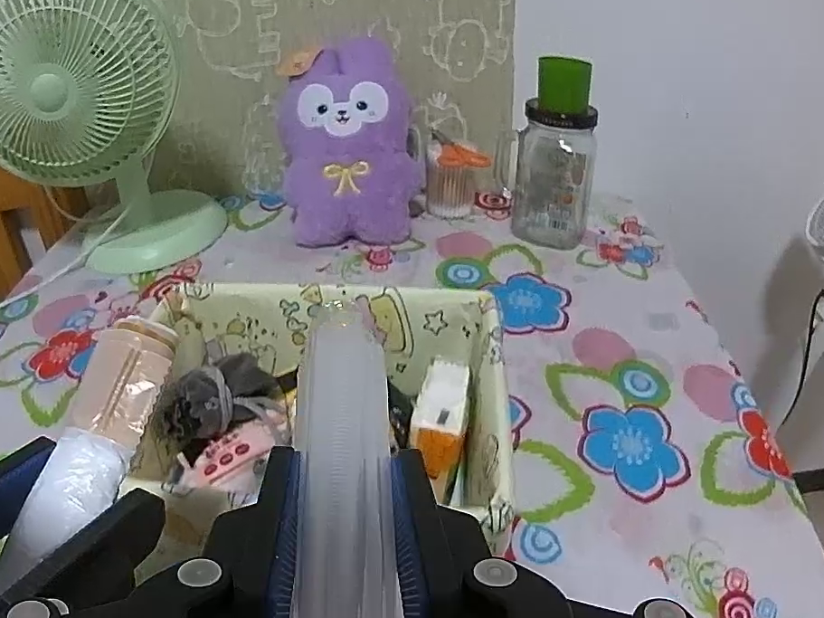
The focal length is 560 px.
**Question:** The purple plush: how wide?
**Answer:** roughly 12.4 centimeters

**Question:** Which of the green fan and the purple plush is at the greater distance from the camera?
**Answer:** the purple plush

